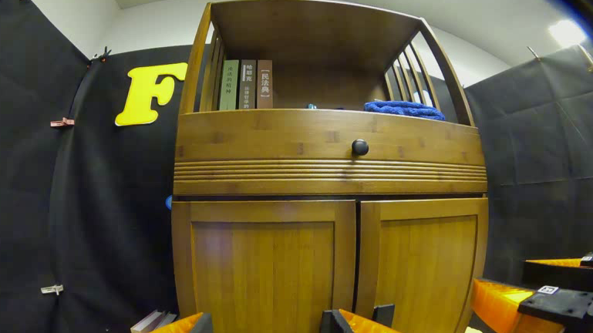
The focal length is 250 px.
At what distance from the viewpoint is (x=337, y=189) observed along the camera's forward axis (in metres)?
0.36

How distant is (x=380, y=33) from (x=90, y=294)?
1.41m

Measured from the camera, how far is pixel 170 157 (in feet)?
2.47

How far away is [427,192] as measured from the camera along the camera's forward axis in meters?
0.37

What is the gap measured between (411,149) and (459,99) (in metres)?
0.22

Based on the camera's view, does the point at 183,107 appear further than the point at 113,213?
No

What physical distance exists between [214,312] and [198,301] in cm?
3.4

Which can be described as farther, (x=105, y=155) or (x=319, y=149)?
(x=105, y=155)

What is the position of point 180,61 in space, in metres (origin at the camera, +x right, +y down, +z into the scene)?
(-0.465, -0.524, 0.872)

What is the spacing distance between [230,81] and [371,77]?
1.772 feet

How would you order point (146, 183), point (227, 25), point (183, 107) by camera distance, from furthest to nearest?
point (146, 183) → point (227, 25) → point (183, 107)

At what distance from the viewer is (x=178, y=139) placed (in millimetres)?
361

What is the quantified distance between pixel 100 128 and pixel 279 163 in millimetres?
803

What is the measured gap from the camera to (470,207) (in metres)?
0.37

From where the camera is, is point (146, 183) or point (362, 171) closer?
point (362, 171)

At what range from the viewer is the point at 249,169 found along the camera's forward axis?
1.171 feet

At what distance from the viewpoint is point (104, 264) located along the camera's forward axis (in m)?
0.61

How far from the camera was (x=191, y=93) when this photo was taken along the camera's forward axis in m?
0.42

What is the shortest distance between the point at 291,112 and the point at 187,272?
0.33m

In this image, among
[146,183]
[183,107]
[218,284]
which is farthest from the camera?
[146,183]

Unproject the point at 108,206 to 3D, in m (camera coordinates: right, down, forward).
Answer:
(-0.648, 0.137, 0.662)

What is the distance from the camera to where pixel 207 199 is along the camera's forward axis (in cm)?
34.4

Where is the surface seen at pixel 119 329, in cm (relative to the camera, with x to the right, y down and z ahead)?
(-67.1, 68.7, 55.3)
